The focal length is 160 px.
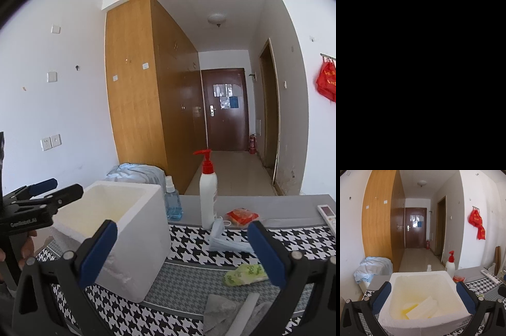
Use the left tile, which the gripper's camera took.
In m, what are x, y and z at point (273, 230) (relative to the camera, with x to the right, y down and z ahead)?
(0.262, 0.154, 0.309)

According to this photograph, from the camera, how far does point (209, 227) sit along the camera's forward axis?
0.366 m

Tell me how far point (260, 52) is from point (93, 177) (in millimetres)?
2996

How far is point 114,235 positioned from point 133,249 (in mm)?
121

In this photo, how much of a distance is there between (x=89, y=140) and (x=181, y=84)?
1.383 m

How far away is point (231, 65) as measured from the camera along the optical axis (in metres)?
2.889

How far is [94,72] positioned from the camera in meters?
1.252

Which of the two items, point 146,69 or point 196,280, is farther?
point 146,69

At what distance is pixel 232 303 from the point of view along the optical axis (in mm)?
174

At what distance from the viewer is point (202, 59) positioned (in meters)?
3.078

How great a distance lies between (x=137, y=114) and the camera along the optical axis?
4.754ft

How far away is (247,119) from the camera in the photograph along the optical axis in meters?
3.232

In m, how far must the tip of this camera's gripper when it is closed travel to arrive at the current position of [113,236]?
0.059

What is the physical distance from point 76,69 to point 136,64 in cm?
56.9

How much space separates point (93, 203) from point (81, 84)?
133.1 centimetres

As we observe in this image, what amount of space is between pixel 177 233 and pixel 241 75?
378.0 centimetres

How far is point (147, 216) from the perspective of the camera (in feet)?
0.789

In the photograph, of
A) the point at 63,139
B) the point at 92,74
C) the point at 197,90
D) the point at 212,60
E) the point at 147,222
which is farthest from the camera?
the point at 212,60

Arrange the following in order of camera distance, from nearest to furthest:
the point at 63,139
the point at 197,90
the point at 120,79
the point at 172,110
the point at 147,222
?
the point at 147,222, the point at 63,139, the point at 120,79, the point at 172,110, the point at 197,90

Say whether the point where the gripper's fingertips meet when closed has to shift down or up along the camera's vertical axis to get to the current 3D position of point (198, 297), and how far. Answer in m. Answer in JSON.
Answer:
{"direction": "down", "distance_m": 0.182}

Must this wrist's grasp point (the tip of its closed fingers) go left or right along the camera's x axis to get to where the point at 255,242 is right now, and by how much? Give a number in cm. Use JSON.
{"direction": "right", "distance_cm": 4.4}

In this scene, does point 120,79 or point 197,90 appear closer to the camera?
point 120,79

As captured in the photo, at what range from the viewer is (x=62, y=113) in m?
1.014

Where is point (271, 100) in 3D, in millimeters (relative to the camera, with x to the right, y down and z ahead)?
(1639, -1128, 1987)

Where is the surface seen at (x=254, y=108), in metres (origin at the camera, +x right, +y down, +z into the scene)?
(1.956, -1.406, 3.068)

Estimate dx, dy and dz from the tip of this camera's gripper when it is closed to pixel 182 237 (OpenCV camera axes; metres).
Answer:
(0.021, 0.129, 0.236)

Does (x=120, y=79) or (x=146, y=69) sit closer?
(x=146, y=69)
